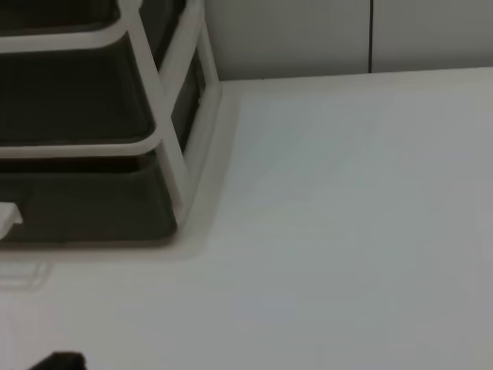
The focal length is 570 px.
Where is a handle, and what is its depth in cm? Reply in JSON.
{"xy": [6, 212], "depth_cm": 50.1}
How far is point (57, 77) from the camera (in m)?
0.43
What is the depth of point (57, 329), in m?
0.48
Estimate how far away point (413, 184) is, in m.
0.57
